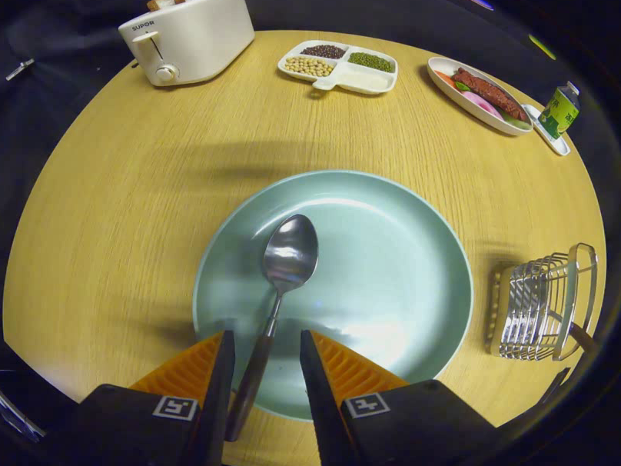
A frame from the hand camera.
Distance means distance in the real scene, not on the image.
Point <110, 239> to point <406, 102>, how far?
approximately 397 millimeters
Which is further off, point <173, 380> or point <283, 207>?
point <283, 207>
How far do you reckon point <61, 264> is from the spoon @ <283, 274>?
approximately 283 millimeters
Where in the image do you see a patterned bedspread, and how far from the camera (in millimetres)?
not in the image
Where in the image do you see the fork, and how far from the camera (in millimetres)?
not in this picture
